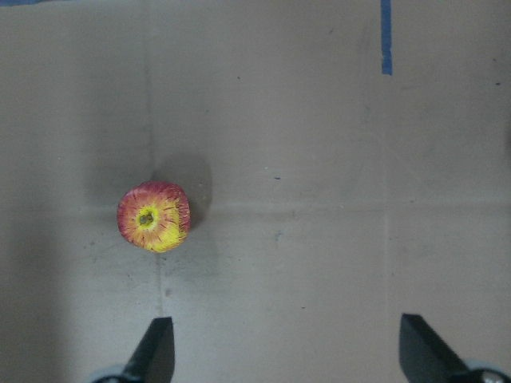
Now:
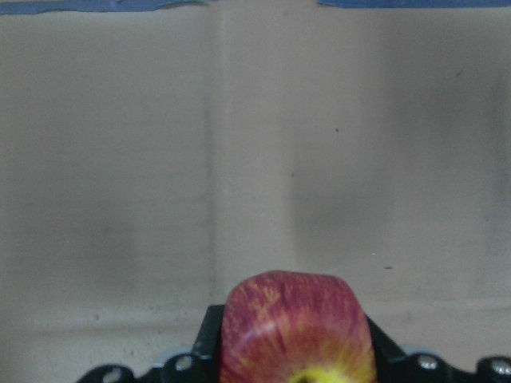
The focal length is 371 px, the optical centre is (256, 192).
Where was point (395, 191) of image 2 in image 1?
[283, 122]
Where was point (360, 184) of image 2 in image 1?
[257, 117]
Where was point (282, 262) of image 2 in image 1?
[201, 173]
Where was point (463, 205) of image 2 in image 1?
[335, 132]
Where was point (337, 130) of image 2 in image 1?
[240, 77]
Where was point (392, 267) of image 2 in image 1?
[280, 178]
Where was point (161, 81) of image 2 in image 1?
[118, 46]
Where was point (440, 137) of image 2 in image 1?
[318, 81]
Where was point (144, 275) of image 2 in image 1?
[110, 180]
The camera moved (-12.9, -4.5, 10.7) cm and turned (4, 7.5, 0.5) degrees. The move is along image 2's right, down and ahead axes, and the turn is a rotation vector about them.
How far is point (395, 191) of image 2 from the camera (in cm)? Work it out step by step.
Match in image 1: (283, 122)
Lens distortion: small
Corrected for the turn = (283, 122) rotated by (-4, -7.5, -0.5) degrees = (234, 149)
Parallax in x = 234 - 395 = -161 px
Pixels from centre = 234 - 256 = -22 px
Depth = (focal length * move right - pixels from centre * move ahead) / parallax = (371 * (-12.9) - (-22) * 10.7) / (-161) = (-4785.9 - (-235.4)) / (-161) = -4550.5 / (-161) = 28.3 cm
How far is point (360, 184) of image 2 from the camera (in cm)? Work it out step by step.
Match in image 1: (257, 117)
Lens distortion: small
Corrected for the turn = (257, 117) rotated by (-4, -7.5, -0.5) degrees = (208, 143)
Parallax in x = 208 - 360 = -152 px
Pixels from centre = 208 - 256 = -48 px
Depth = (focal length * move right - pixels from centre * move ahead) / parallax = (371 * (-12.9) - (-48) * 10.7) / (-152) = (-4785.9 - (-513.6)) / (-152) = -4272.3 / (-152) = 28.1 cm
